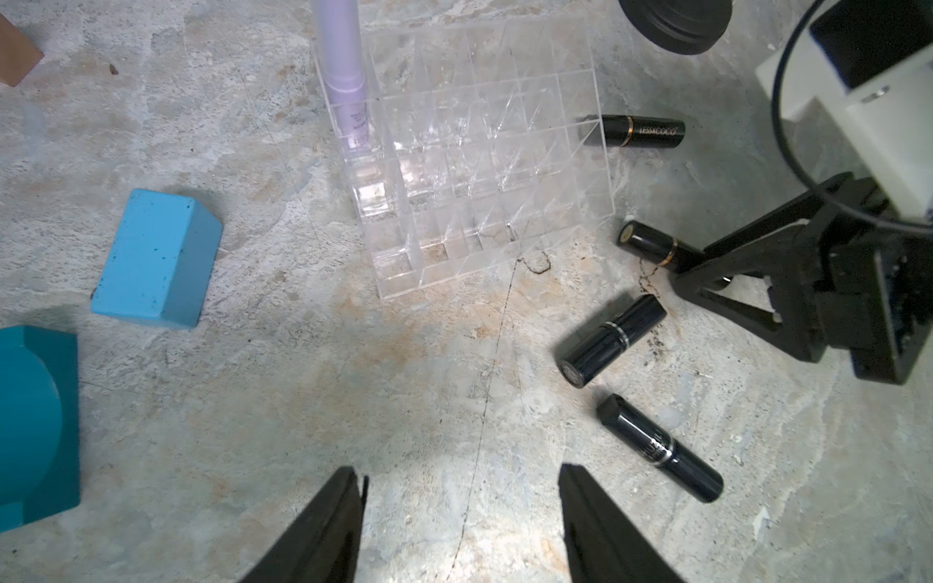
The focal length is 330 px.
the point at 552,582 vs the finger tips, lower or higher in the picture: lower
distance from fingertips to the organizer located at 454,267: 13.0 centimeters
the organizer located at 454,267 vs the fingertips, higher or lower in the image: higher
